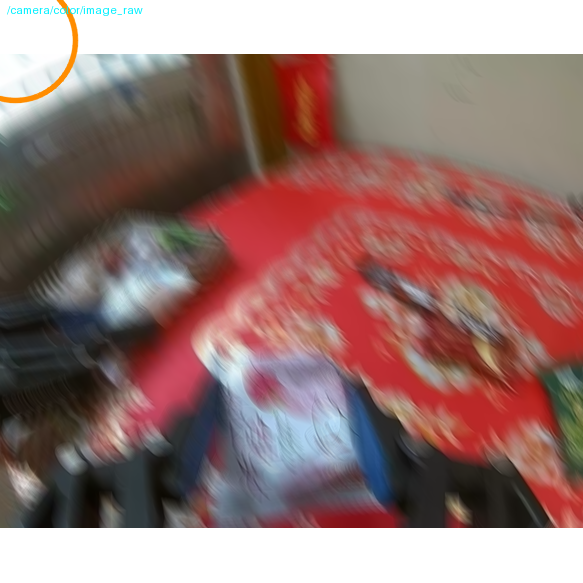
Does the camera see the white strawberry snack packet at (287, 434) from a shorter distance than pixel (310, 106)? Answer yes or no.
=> Yes.
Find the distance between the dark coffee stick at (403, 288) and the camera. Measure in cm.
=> 24.7 cm.
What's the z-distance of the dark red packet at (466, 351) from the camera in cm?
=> 18.6 cm.
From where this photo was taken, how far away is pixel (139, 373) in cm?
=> 22.8 cm.
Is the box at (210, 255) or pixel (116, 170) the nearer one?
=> The box at (210, 255).
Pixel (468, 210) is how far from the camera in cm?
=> 36.1 cm.
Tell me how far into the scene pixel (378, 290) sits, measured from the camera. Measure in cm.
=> 26.3 cm.
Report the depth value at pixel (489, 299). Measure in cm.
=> 23.4 cm.
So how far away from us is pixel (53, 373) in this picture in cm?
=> 8.4 cm.
